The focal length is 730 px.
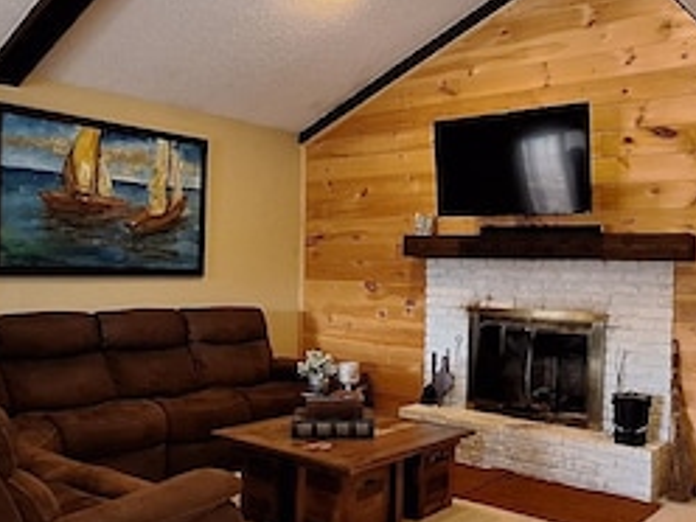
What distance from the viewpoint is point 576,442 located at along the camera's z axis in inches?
164

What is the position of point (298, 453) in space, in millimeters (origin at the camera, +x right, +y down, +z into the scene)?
(-202, 848, 3279)

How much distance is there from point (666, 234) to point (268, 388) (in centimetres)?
267

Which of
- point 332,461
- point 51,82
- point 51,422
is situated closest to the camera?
point 332,461

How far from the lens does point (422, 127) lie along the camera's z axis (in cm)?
527

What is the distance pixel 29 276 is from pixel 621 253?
3.51 meters

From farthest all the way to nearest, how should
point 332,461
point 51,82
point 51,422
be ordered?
point 51,82 → point 51,422 → point 332,461

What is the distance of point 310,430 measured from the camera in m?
3.51

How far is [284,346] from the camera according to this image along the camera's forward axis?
6010mm

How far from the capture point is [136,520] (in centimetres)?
222

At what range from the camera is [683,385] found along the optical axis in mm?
4054

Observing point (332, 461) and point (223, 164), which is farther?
point (223, 164)

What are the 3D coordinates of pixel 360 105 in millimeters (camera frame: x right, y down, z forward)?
(120, -1200, 5650)

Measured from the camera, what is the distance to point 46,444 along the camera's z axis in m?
3.70

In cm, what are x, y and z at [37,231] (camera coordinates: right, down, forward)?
(-184, -18, 461)

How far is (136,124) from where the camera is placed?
500 centimetres

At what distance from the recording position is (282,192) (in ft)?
19.5

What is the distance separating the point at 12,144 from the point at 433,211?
2.68 m

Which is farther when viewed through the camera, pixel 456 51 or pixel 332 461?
pixel 456 51

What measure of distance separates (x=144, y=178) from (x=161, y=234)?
39 centimetres

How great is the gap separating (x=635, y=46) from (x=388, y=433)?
8.86ft

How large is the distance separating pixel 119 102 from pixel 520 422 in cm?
331

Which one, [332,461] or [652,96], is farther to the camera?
[652,96]
